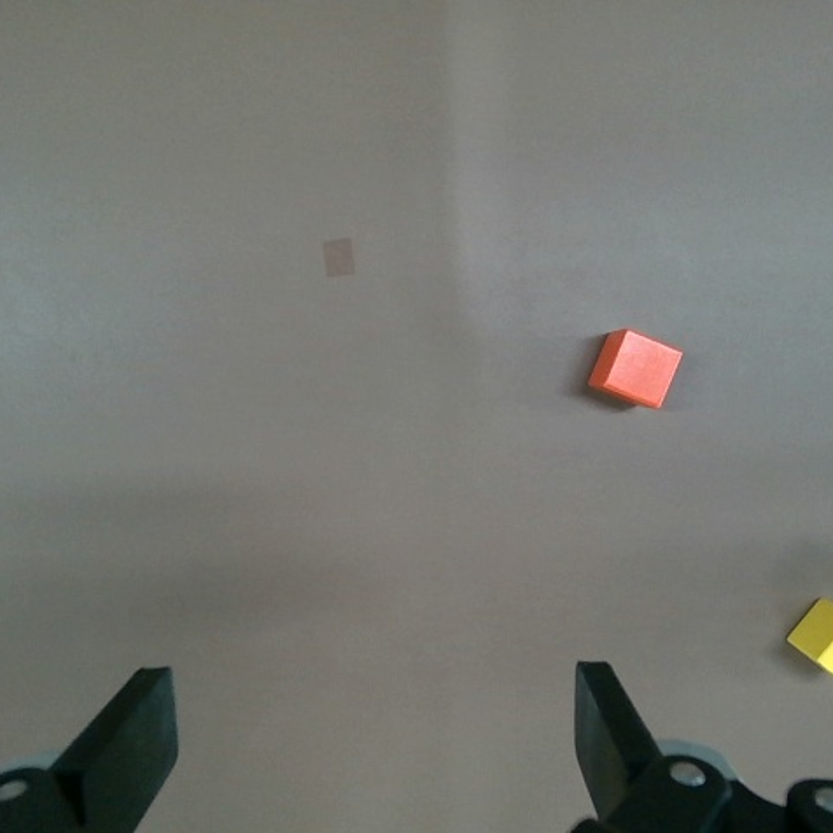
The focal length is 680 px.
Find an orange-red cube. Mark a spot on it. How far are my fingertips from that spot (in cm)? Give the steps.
Where the fingertips would meet: pixel (379, 677), depth ≈ 16.4 cm
Orange-red cube: pixel (636, 364), depth ≈ 52.9 cm
Forward = object depth - fingertip depth = 52.9 - 16.4 = 36.5 cm
Right of the fingertips ≈ 17.7 cm
Down from the fingertips ≈ -10.6 cm
Total distance = √(forward² + right² + down²) = √(36.5² + 17.7² + (-10.6)²) = 41.9 cm
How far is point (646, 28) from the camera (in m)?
0.55
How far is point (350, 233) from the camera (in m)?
0.56
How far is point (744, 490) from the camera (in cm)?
58.8
